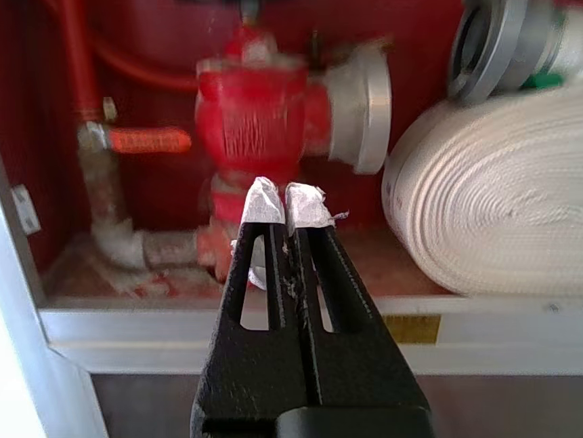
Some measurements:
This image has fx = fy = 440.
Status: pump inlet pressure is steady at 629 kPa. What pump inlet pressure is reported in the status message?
629 kPa
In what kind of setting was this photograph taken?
The photograph shows the interior of a red cabinet with a pale metal frame.
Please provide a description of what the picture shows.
A black two-fingered gripper with white-wrapped tips points towards a red valve, piping with an orange lever, and a rolled white hose.
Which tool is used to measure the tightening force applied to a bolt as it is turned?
A torque wrench
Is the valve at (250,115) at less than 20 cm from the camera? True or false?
false
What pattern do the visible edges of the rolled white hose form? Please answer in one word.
Spiral
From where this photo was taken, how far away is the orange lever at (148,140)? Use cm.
approximately 35.2 cm
